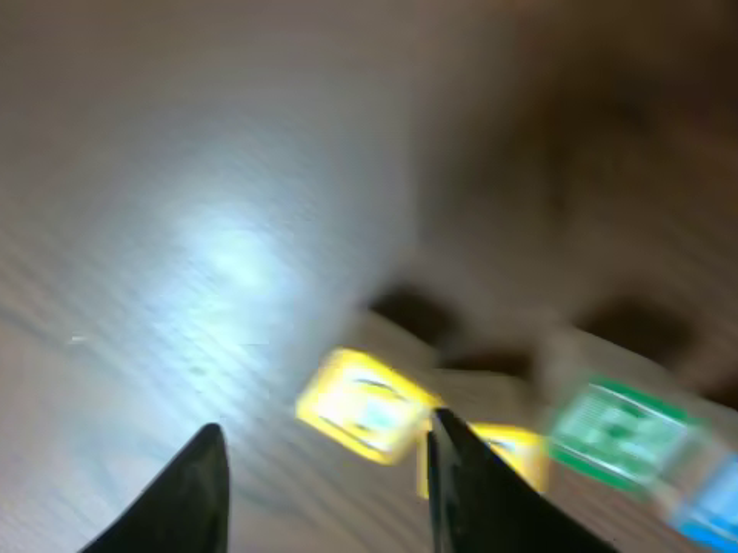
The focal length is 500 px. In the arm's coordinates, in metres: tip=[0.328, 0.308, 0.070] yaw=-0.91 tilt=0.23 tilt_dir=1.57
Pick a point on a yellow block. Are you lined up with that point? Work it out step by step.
Yellow block: pixel (360, 401)
Going straight down, the gripper lands at: (345, 347)
Error right in the image ≈ 0.005 m
Error up in the image ≈ -0.016 m
Image right, in the arm's axes = (cos(yaw), sin(yaw)) = (cos(-0.91), sin(-0.91)) = (0.614, -0.790)
Image up, in the arm's axes = (-sin(yaw), cos(yaw)) = (0.790, 0.614)
Move = error right × image right + error up × image up = 0.005 × (0.614, -0.790) + (-0.016) × (0.790, 0.614) = (-0.010, -0.014) m
New position = tip + move = (0.328, 0.308) + (-0.010, -0.014) = (0.318, 0.294) m
Distance to move = √((-0.010)² + (-0.014)²) = 0.017 m
Lined up (within 0.02 m)? 0.017 < 0.02, so yes
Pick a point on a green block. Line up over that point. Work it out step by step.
Green block: pixel (620, 435)
Going straight down, the gripper lands at: (345, 347)
Error right in the image ≈ 0.076 m
Error up in the image ≈ -0.019 m
Image right, in the arm's axes = (cos(yaw), sin(yaw)) = (cos(-0.91), sin(-0.91)) = (0.614, -0.790)
Image up, in the arm's axes = (-sin(yaw), cos(yaw)) = (0.790, 0.614)
Move = error right × image right + error up × image up = 0.076 × (0.614, -0.790) + (-0.019) × (0.790, 0.614) = (0.032, -0.072) m
New position = tip + move = (0.328, 0.308) + (0.032, -0.072) = (0.360, 0.236) m
Distance to move = √(0.032² + (-0.072)²) = 0.079 m
Lined up to begin with (within 0.02 m)? 0.079 ≥ 0.02, so no
